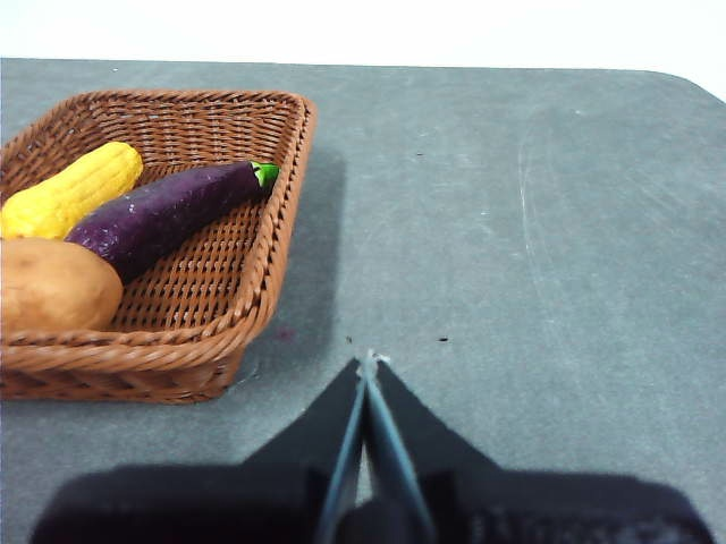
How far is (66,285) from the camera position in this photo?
214 millimetres

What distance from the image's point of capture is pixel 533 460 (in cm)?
22.6

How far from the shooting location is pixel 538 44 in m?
0.673

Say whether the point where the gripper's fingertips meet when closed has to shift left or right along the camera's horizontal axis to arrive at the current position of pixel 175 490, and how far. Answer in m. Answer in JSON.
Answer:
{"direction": "left", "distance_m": 0.020}

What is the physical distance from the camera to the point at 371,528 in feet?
0.282

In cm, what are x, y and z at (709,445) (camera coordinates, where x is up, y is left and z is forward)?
(-8.1, -15.5, 23.5)

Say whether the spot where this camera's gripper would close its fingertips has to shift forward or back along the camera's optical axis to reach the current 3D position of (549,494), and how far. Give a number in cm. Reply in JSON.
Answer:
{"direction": "back", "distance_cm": 7.9}

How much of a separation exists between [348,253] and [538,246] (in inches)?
5.23

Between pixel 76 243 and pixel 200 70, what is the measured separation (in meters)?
0.453

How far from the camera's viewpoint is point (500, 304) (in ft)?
1.012

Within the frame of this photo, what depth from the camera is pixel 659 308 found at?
0.310 m

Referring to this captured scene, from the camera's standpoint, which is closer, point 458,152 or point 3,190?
point 3,190

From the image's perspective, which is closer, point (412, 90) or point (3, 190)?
point (3, 190)

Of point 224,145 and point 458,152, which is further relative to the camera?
point 458,152

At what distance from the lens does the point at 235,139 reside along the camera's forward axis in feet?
1.342

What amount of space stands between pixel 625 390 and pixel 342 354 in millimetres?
145

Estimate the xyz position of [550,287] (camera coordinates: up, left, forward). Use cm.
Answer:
(-1.1, -11.2, 32.3)

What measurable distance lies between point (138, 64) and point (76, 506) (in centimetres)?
71.5

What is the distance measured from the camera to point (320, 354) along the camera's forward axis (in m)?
0.271

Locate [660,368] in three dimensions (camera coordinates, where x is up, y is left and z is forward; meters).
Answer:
(-0.052, -0.152, 0.271)

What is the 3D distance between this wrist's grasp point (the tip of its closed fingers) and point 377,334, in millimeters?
151

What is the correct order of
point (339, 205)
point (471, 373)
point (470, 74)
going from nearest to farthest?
1. point (471, 373)
2. point (339, 205)
3. point (470, 74)

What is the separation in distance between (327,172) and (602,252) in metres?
0.225

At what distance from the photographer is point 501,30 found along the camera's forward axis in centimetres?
66.2

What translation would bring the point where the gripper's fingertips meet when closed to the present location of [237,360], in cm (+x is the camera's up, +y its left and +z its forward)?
(-1.6, 6.3, 10.5)

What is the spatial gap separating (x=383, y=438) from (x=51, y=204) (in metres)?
0.265

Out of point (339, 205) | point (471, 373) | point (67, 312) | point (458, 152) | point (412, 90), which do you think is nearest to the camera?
point (67, 312)
